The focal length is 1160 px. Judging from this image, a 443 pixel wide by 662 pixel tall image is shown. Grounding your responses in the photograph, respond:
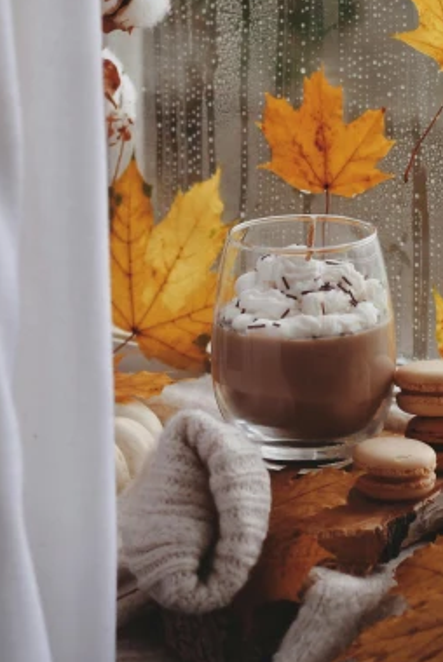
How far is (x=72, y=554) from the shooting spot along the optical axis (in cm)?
68

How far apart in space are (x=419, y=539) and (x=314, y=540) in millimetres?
106

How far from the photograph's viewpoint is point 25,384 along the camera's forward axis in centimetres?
67

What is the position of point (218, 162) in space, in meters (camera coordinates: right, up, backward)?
(0.00, 0.17, -1.19)

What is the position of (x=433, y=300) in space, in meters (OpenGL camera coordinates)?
(0.19, 0.03, -1.06)

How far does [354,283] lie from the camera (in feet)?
2.82

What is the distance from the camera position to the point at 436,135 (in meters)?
1.03

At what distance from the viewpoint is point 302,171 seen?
1.07 m

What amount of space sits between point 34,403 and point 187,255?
1.33ft

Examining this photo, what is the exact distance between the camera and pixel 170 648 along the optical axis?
805 millimetres

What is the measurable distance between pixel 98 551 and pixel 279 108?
0.52m

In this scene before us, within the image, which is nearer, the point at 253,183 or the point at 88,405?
the point at 88,405

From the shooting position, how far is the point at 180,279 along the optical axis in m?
1.05

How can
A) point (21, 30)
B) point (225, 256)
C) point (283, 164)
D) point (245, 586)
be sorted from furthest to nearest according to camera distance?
1. point (283, 164)
2. point (225, 256)
3. point (245, 586)
4. point (21, 30)

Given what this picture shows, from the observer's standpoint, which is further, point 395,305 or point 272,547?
point 395,305

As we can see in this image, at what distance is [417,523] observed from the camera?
81cm

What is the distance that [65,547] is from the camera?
680 mm

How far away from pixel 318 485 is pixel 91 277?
25 cm

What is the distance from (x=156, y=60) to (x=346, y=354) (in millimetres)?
500

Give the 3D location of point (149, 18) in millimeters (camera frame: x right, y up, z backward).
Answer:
(-58, 252, -945)

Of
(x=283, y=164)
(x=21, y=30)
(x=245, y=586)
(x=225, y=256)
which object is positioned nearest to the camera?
(x=21, y=30)

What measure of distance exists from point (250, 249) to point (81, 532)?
293mm

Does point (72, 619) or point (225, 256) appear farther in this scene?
point (225, 256)
